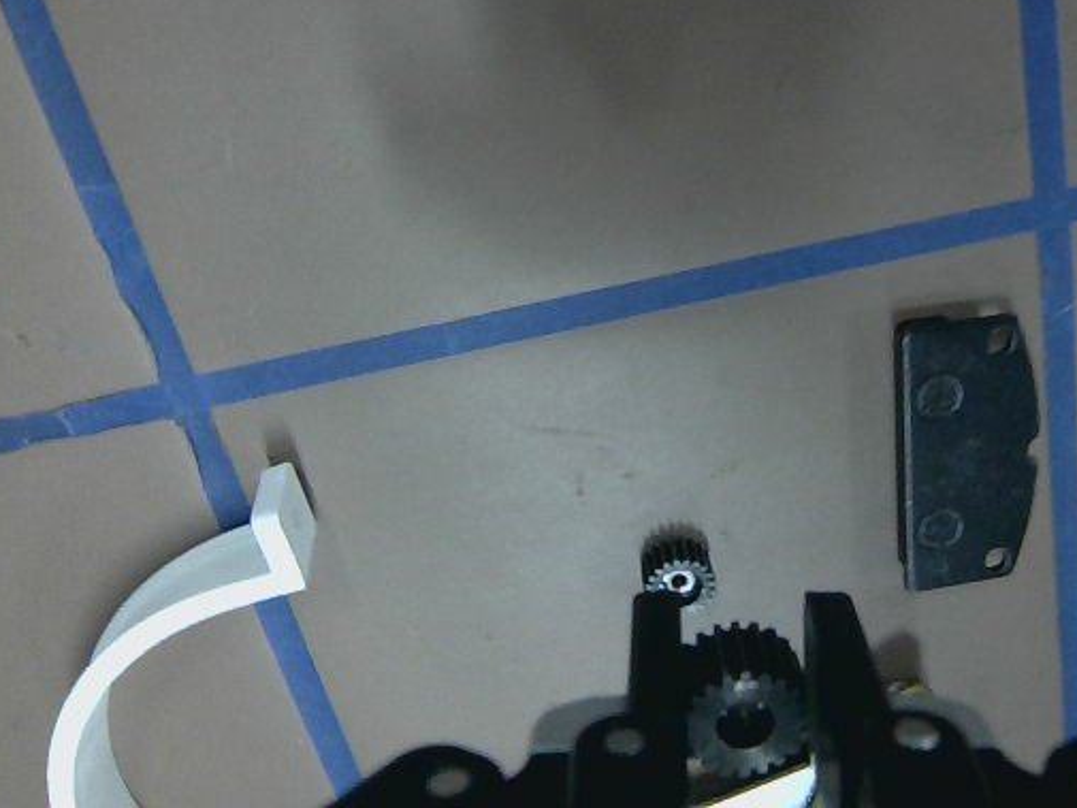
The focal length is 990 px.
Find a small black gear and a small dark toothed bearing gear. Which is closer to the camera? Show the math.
Small black gear: at (747, 717), depth ≈ 15.5 cm
Small dark toothed bearing gear: at (674, 561), depth ≈ 28.9 cm
Comparison: 15.5 < 28.9
Answer: small black gear
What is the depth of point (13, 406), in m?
0.26
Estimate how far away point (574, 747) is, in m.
0.11
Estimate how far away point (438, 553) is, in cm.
28.9
